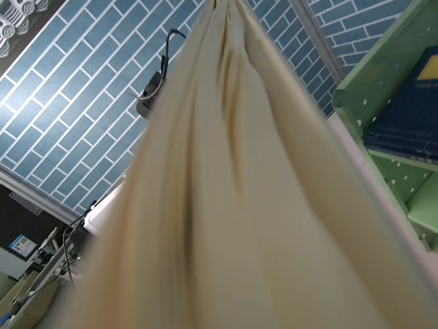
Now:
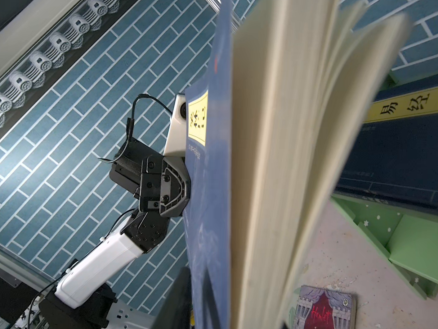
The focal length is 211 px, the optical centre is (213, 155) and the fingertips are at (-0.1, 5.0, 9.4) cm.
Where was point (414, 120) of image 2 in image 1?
out of view
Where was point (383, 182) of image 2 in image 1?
out of view
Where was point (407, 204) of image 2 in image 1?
out of view
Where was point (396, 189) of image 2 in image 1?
out of view
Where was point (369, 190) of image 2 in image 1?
[423, 150]
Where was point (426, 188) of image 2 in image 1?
out of view
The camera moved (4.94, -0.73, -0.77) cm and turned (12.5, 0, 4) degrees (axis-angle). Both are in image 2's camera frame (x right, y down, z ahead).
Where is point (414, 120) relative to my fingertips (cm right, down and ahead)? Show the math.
Same point in image 1: out of view, so can't triangulate
Depth by eye ≈ 20.9 cm
Right of the camera ≈ 19.9 cm
Down from the camera ≈ -3.3 cm
Offset = (right, down, depth) - fingertips = (19.9, -3.3, 20.9) - (-0.1, 5.0, 9.4) = (20.0, -8.3, 11.5) cm
Between the fingers? no
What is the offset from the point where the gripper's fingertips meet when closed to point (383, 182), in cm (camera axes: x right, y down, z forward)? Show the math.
Same point in image 1: out of view, so can't triangulate
Depth by eye ≈ 20.2 cm
Right of the camera ≈ 16.3 cm
Down from the camera ≈ 2.4 cm
Offset = (right, down, depth) - fingertips = (16.3, 2.4, 20.2) - (-0.1, 5.0, 9.4) = (16.4, -2.6, 10.8) cm
Between the fingers? no
